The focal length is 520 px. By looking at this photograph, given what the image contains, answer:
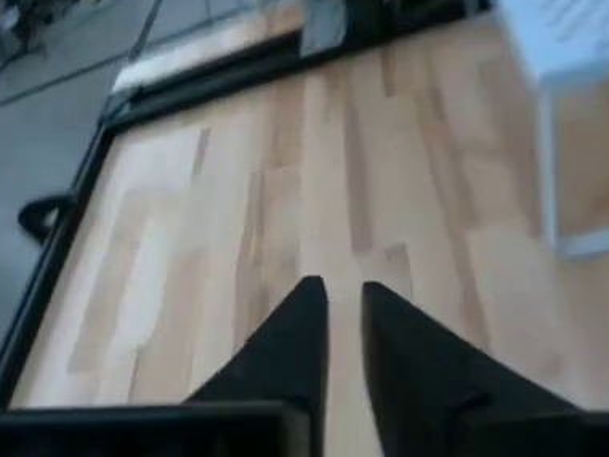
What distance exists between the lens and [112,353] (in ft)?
1.465

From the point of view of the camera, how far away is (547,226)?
14.33 inches

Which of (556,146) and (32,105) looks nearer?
(556,146)

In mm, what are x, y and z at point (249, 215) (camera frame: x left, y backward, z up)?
(52, -487, 12)

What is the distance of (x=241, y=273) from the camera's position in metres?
0.447

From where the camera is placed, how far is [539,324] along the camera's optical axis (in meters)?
0.326

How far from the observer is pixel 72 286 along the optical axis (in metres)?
0.521

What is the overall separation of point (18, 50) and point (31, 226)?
3.863 meters

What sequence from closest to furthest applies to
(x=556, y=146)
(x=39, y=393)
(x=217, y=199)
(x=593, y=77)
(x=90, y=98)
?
(x=593, y=77) < (x=556, y=146) < (x=39, y=393) < (x=217, y=199) < (x=90, y=98)

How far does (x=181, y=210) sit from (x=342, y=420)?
11.15 inches

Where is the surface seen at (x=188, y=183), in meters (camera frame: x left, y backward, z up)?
(0.125, -0.555, 0.048)

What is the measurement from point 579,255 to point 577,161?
3.38 inches

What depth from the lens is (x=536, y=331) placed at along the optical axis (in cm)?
32.5

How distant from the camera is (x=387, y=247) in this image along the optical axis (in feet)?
1.331

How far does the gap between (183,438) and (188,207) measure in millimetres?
506

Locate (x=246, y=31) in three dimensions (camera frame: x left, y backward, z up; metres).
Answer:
(0.081, -0.704, 0.272)

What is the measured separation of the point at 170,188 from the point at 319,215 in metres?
0.195

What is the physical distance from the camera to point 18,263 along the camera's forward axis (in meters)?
2.137

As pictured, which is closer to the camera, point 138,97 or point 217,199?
point 217,199

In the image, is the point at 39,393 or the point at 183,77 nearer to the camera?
the point at 39,393

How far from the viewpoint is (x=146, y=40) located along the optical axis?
120.43 inches

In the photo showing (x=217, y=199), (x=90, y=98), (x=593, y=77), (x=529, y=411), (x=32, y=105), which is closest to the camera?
(x=529, y=411)

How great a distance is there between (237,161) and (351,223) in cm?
16.9
